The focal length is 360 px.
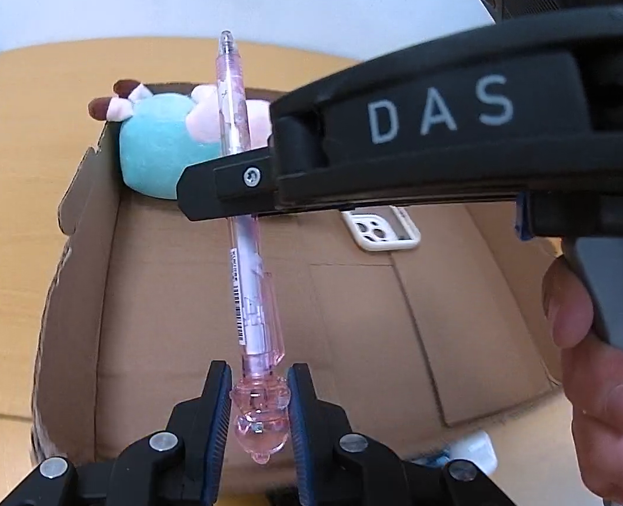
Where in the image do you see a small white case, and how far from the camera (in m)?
(462,448), 0.235 m

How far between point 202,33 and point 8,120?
0.487 m

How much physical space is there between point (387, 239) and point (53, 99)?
51.0 cm

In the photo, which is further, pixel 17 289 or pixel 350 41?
pixel 350 41

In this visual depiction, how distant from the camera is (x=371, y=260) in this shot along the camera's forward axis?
34.9 centimetres

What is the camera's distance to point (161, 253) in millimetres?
281

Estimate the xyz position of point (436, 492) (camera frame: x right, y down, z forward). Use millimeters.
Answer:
(30, 51, 63)

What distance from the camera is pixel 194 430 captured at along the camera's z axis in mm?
78

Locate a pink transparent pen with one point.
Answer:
(242,246)

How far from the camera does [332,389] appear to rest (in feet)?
0.828

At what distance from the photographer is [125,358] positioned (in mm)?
217

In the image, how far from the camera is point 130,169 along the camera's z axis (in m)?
0.272

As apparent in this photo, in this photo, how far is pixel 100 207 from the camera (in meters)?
0.249

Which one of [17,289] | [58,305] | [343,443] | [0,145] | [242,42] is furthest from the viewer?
[242,42]

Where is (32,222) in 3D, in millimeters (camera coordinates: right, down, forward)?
(-259, -34, 266)

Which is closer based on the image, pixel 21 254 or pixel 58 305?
pixel 58 305

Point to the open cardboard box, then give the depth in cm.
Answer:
(197, 340), 24.3 cm

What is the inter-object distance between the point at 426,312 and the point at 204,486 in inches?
11.69

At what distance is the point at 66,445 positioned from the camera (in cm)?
13.5

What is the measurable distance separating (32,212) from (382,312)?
13.62 inches
